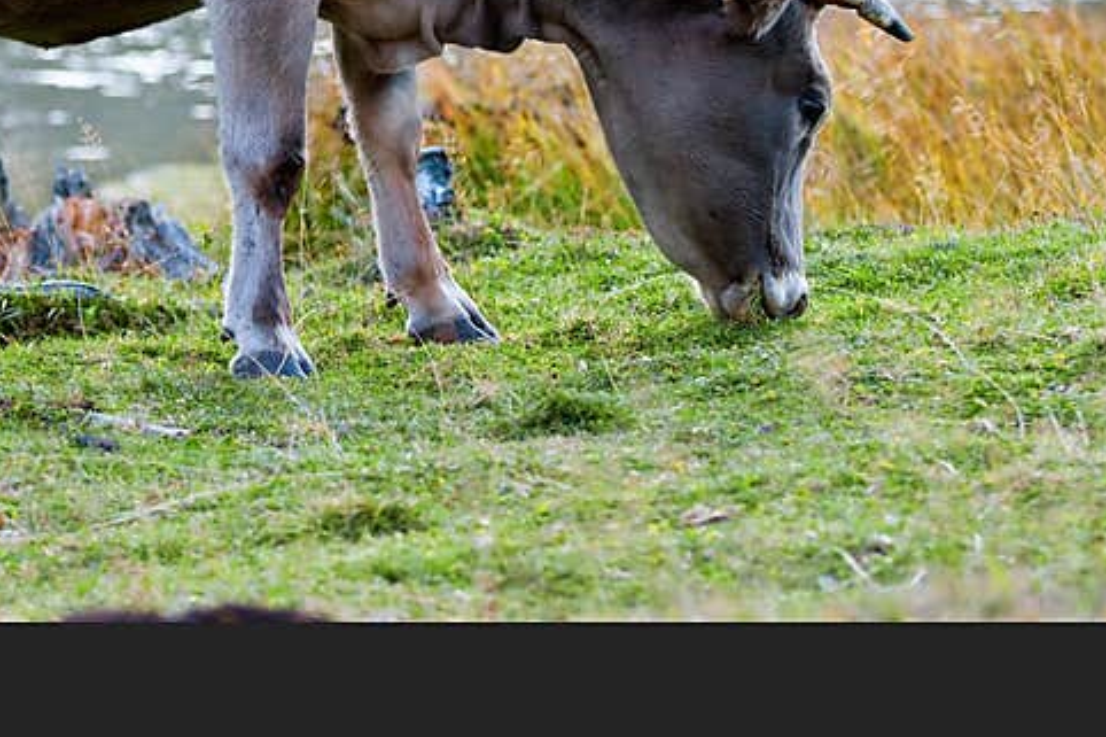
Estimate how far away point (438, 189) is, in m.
10.766
